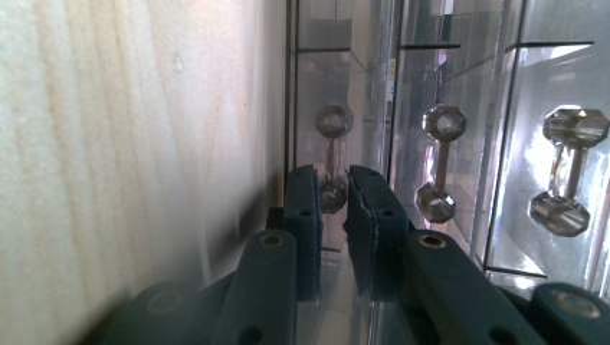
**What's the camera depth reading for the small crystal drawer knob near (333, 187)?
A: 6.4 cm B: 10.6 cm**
B

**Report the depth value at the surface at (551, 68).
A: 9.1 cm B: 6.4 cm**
A

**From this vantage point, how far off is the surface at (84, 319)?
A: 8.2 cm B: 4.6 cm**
B

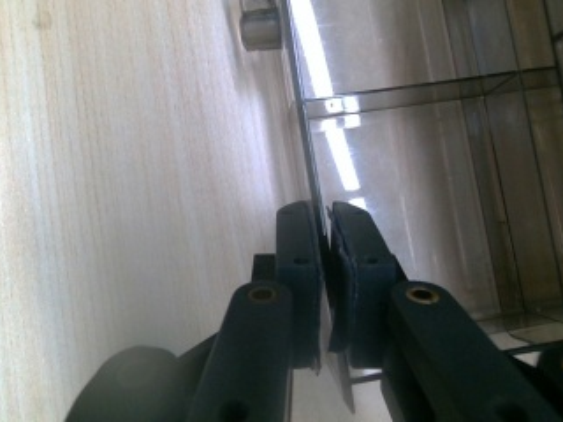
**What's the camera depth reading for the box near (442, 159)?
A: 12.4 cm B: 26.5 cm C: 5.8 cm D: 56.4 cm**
A

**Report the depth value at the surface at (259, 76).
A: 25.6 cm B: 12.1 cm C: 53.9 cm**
B

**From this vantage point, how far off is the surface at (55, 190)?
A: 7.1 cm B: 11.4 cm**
B

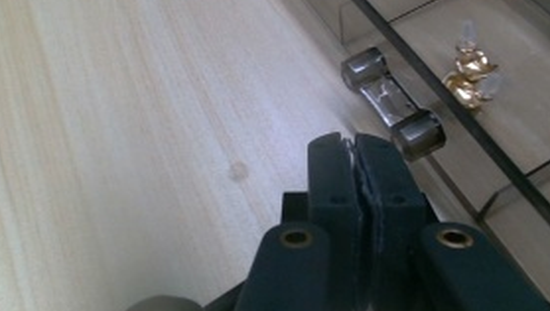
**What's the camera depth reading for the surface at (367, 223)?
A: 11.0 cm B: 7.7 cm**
B

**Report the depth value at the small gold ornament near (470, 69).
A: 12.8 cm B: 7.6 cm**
A

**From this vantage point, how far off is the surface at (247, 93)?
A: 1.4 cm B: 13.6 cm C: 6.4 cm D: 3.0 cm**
B

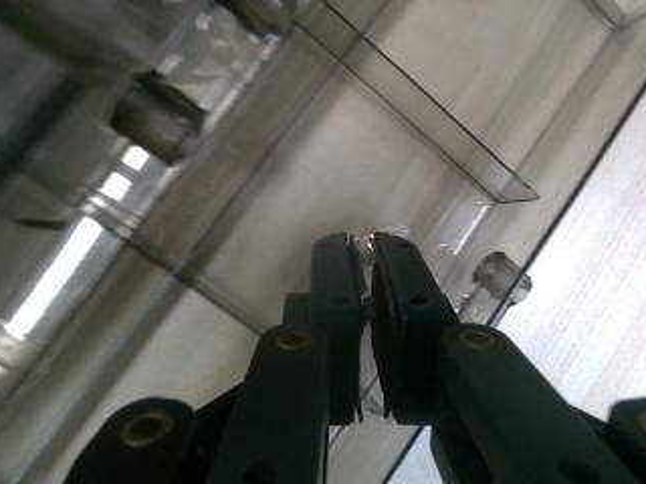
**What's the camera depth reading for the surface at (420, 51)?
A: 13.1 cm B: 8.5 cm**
A

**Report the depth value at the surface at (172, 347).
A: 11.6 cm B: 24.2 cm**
A

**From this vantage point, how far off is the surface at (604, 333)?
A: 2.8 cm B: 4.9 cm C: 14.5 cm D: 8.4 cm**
C

